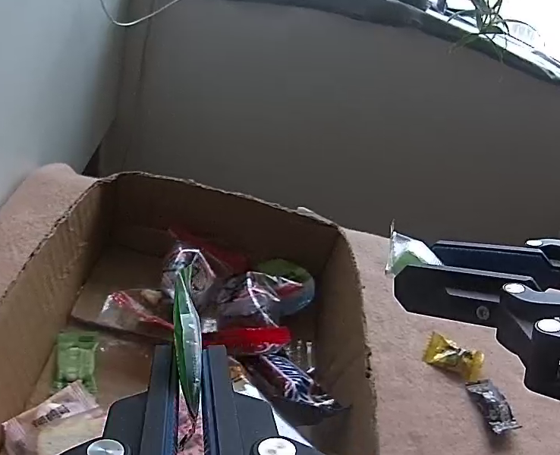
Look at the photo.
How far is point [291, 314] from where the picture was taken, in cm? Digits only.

28.9

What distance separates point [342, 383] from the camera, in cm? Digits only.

23.4

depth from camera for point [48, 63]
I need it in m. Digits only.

0.393

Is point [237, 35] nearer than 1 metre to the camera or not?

yep

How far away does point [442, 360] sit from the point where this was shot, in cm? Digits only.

32.3

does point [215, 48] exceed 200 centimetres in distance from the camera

nope

